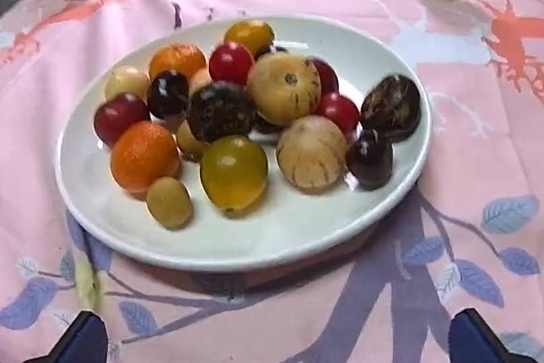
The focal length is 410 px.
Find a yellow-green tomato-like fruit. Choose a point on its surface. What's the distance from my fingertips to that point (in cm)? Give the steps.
Where the fingertips would meet: at (283, 312), depth ≈ 12.9 cm
Yellow-green tomato-like fruit: at (232, 171), depth ≈ 22.6 cm
Ahead = object depth - fingertip depth = 22.6 - 12.9 = 9.7 cm
Right of the fingertips ≈ -2.7 cm
Down from the fingertips ≈ -5.1 cm
Distance = sqrt(ahead^2 + right^2 + down^2) = sqrt(9.7^2 + (-2.7)^2 + (-5.1)^2) = 11.3 cm
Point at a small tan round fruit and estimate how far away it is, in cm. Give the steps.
Location: (168, 201)
Edge pixels: (157, 180), (182, 229)
Size in pixels = sqrt((182 - 157)^2 + (229 - 180)^2) = 55 px
Physical size ≈ 3.1 cm
Depth = focal length * physical size / size in pixels = 410 * 3.1 / 55 = 23.1 cm
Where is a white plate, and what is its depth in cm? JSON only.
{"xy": [285, 228], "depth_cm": 23.2}
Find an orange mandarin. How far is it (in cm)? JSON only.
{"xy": [144, 154], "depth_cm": 23.6}
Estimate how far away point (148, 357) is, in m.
0.192
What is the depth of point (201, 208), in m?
0.246
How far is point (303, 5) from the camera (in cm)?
43.1
